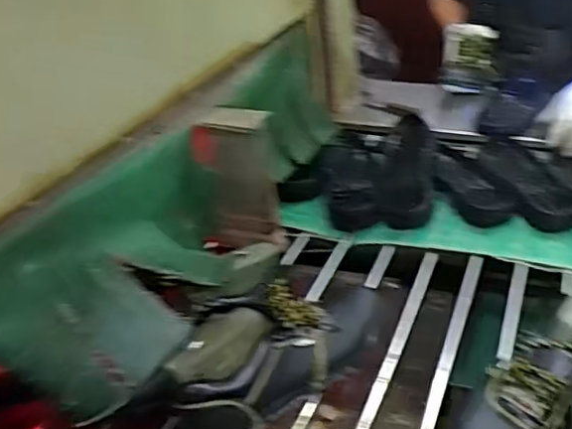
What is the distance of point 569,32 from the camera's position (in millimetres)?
1319

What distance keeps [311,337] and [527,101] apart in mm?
779

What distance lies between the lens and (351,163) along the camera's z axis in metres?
1.138

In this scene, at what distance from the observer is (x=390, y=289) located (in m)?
0.877

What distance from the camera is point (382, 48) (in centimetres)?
160.9

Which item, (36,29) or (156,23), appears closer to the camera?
(36,29)

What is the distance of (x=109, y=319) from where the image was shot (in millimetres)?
742

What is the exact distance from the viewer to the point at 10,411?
0.722 m

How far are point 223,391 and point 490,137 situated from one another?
674mm

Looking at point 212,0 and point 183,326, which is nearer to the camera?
point 183,326

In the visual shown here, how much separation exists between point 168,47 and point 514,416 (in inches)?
23.68

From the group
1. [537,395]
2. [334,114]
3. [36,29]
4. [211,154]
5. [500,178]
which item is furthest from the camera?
[334,114]

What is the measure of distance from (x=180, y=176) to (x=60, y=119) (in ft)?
0.586

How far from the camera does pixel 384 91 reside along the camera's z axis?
1400 mm

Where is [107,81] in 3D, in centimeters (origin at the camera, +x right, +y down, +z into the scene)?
(-19.4, -15.3, 76.3)

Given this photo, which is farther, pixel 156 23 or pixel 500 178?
pixel 500 178

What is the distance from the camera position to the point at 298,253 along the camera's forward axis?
97.1cm

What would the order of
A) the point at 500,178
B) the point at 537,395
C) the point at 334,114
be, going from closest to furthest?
the point at 537,395 < the point at 500,178 < the point at 334,114

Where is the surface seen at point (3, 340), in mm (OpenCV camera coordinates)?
(-257, 117, 670)

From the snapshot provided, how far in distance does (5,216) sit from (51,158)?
0.265 ft

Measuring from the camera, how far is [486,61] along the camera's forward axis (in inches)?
49.90

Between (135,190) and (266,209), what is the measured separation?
7.72 inches

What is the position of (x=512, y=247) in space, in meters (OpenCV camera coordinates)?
(0.352, 0.052, 0.924)
